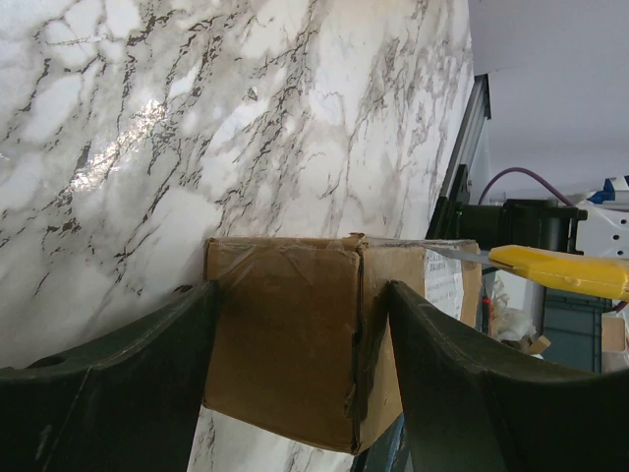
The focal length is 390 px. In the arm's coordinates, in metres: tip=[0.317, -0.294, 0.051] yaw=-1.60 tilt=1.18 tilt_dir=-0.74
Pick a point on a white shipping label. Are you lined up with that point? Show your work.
White shipping label: pixel (442, 270)
Going straight down, the gripper lands at: (300, 289)
Error right in the image ≈ 0.079 m
Error up in the image ≈ -0.002 m
Image right, in the arm's axes = (cos(yaw), sin(yaw)) = (cos(-1.60), sin(-1.60)) = (-0.029, -1.000)
Image up, in the arm's axes = (-sin(yaw), cos(yaw)) = (1.000, -0.029)
Move = error right × image right + error up × image up = 0.079 × (-0.029, -1.000) + (-0.002) × (1.000, -0.029) = (-0.004, -0.079) m
Goal = tip + move = (0.317, -0.294) + (-0.004, -0.079) = (0.313, -0.373) m
Length of the move = √((-0.004)² + (-0.079)²) = 0.079 m
Lined up (within 0.02 m)? 0.079 ≥ 0.02, so no
